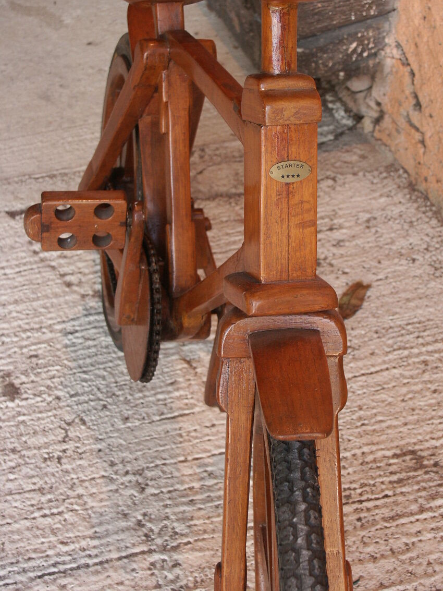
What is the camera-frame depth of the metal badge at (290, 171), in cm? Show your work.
Edges: (268, 172), (311, 170)
Actual span across the view ≈ 3.9 cm
Span in the image = √((311 − 268)² + (172 − 170)²) = 43 px
Focal length ≈ 1270 px
Depth = focal length × actual span ÷ span in the image = 1270 × 3.9 ÷ 43 = 115.2 cm
